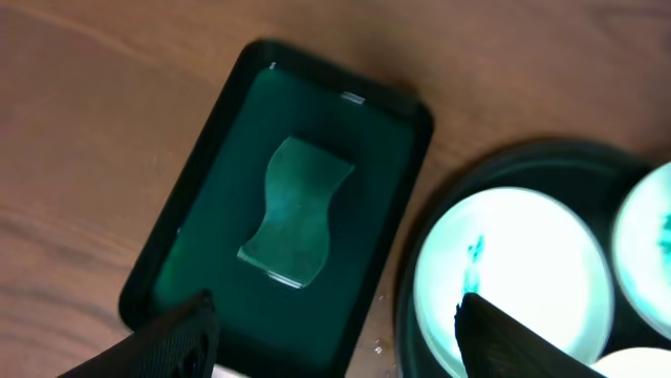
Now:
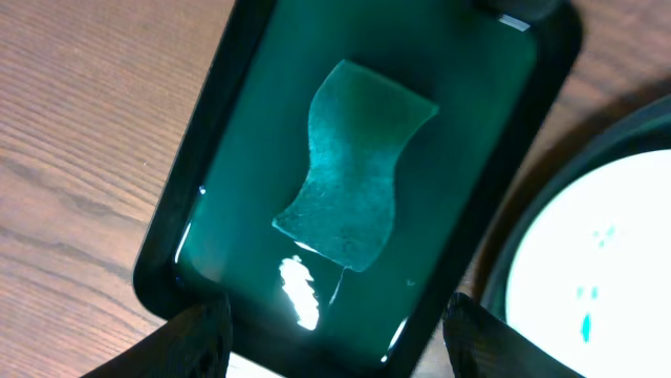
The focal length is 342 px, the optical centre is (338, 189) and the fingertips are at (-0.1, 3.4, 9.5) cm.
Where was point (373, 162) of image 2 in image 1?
[312, 204]
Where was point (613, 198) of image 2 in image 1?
[477, 221]
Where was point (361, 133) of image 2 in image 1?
[303, 184]
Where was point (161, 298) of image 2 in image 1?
[140, 320]
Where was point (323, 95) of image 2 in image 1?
[276, 159]
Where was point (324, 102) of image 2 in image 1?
[277, 164]
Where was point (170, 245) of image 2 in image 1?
[150, 278]
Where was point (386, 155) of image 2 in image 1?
[321, 199]
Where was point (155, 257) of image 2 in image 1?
[138, 287]
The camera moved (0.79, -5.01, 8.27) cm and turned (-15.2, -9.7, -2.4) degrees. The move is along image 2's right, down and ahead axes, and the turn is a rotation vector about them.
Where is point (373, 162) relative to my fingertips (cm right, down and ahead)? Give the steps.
Match in image 1: (312, 204)
Lens distortion: small
With the camera's turn undone = (312, 204) rotated by (15.2, 9.7, 2.4) degrees = (372, 112)
Disparity in y = 112 - 162 = -50 px
Pixels from centre = 112 - 189 = -77 px
Depth = (focal length * move down - pixels from centre * move ahead) / disparity = (342 * (-5.01) - (-77) * 8.27) / (-50) = (-1713.42 - (-636.79)) / (-50) = -1076.63 / (-50) = 21.5 cm
Right of the camera = (x - centre x) * depth / focal length = (373 - 338) * 21.5 / 342 = 2.2 cm
Down from the camera = (y - centre y) * depth / focal length = (162 - 189) * 21.5 / 342 = -1.7 cm
From the fingertips = (right, down, depth) - fingertips = (2.2, -1.7, 21.5) - (-0.1, 3.4, 9.5) = (2.3, -5.1, 12.0) cm
Between the fingers? no
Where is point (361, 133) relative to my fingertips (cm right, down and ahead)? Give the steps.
Match in image 1: (303, 184)
Lens distortion: small
With the camera's turn undone = (303, 184) rotated by (15.2, 9.7, 2.4) degrees = (363, 90)
Disparity in y = 90 - 133 = -43 px
Pixels from centre = 90 - 189 = -99 px
Depth = (focal length * move down - pixels from centre * move ahead) / disparity = (342 * (-5.01) - (-99) * 8.27) / (-43) = (-1713.42 - (-818.73)) / (-43) = -894.69 / (-43) = 20.8 cm
Right of the camera = (x - centre x) * depth / focal length = (361 - 338) * 20.8 / 342 = 1.4 cm
Down from the camera = (y - centre y) * depth / focal length = (133 - 189) * 20.8 / 342 = -3.4 cm
From the fingertips = (right, down, depth) - fingertips = (1.4, -3.4, 20.8) - (-0.1, 3.4, 9.5) = (1.5, -6.8, 11.3) cm
Between the fingers? no
